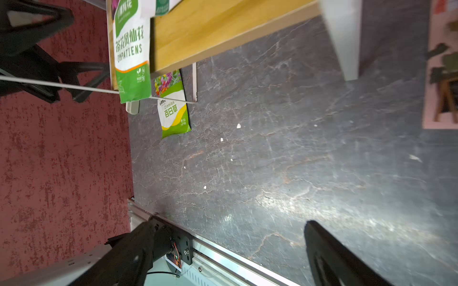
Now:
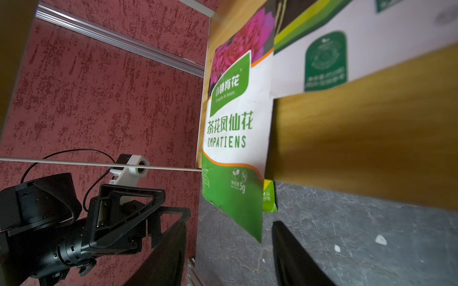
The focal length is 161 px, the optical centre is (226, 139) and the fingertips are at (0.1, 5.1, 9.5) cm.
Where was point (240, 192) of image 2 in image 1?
[142, 81]
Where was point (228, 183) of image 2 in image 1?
[136, 81]
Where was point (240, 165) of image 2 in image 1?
[140, 65]
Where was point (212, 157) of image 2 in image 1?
[122, 68]
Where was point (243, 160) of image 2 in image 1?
[142, 60]
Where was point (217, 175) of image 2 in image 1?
[128, 79]
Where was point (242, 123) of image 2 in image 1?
[138, 35]
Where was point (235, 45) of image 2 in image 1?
out of view
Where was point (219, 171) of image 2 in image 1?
[129, 75]
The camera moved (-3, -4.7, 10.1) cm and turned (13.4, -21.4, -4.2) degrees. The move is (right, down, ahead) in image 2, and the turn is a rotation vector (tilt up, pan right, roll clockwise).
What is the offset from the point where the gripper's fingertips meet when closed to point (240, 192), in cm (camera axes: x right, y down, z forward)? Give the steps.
Same point in image 1: (142, 81)
Lens distortion: small, but non-square pixels can throw off triangulation
Depth by eye ≈ 10.5 cm
Right of the camera ≈ 0.9 cm
Down from the camera ≈ 3.2 cm
Offset = (right, down, depth) − fingertips = (0.9, 3.2, 10.5) − (0.1, 5.1, 9.5) = (0.8, -1.9, 1.0) cm
Between the fingers? no
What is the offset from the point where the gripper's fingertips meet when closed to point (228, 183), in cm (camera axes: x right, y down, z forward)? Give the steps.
Same point in image 1: (136, 81)
Lens distortion: small, but non-square pixels can throw off triangulation
Depth by eye ≈ 11.7 cm
Right of the camera ≈ 0.2 cm
Down from the camera ≈ 3.0 cm
Offset = (right, down, depth) − fingertips = (0.2, 3.0, 11.7) − (0.1, 5.1, 9.5) = (0.1, -2.1, 2.2) cm
Between the fingers? no
